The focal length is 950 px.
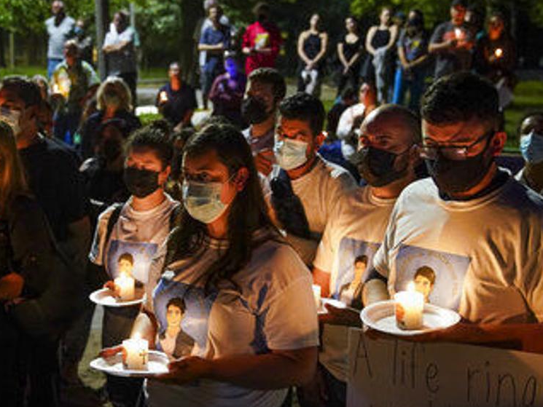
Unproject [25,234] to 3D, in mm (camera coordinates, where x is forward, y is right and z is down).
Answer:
(4706, -1237, 154)

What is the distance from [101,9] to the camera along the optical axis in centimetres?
1230

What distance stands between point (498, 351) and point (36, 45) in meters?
61.1

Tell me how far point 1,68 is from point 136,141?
4982 cm

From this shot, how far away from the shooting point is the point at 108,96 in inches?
349

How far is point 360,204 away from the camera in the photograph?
4.48m

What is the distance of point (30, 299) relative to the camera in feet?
15.8

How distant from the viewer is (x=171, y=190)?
5.91 m

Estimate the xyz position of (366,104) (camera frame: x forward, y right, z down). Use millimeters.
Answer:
(12497, 1231, -1293)

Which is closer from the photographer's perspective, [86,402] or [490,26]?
[86,402]

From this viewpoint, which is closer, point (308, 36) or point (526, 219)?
point (526, 219)

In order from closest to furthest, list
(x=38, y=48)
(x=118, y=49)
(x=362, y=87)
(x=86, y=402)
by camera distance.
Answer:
(x=86, y=402) < (x=362, y=87) < (x=118, y=49) < (x=38, y=48)

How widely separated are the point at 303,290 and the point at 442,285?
0.48m

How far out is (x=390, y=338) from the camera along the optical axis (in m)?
3.31

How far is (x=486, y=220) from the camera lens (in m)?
3.25

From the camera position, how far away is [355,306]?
13.8ft

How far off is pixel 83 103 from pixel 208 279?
10741 mm

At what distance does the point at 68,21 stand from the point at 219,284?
1492cm

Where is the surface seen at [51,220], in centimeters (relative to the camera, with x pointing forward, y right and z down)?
(564, -132, 10)

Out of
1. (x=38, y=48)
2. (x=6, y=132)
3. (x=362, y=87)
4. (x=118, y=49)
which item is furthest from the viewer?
(x=38, y=48)

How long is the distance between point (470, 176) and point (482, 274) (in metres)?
0.34

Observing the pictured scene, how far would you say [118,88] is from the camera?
8896mm
